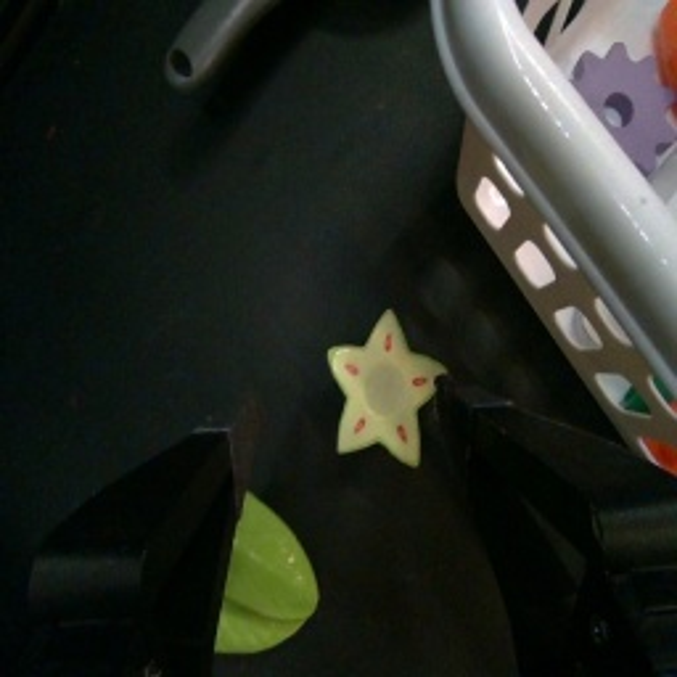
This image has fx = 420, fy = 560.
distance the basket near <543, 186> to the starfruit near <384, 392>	8 centimetres
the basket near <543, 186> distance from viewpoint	9 centimetres
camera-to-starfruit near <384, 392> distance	16 centimetres
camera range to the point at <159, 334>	19 centimetres
